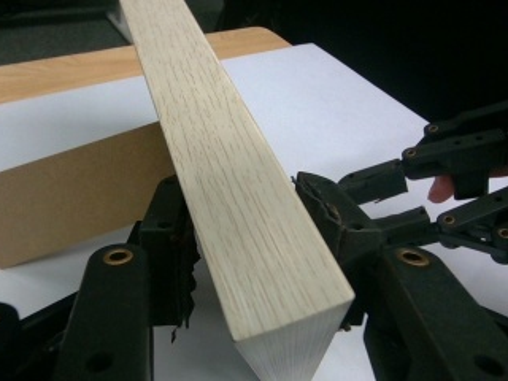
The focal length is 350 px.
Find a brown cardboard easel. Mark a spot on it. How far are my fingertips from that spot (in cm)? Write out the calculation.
Where the fingertips would meet: pixel (242, 213), depth ~ 11.4 cm
Brown cardboard easel: pixel (50, 203), depth ~ 19.8 cm
Forward = object depth - fingertip depth = 19.8 - 11.4 = 8.4 cm
Right of the fingertips ~ -10.3 cm
Down from the fingertips ~ 0.0 cm
Distance = sqrt(forward**2 + right**2 + down**2) = sqrt(8.4**2 + (-10.3)**2 + 0.0**2) = 13.3 cm
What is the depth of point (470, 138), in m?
0.193
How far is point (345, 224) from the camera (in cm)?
8.0
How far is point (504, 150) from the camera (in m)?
0.187
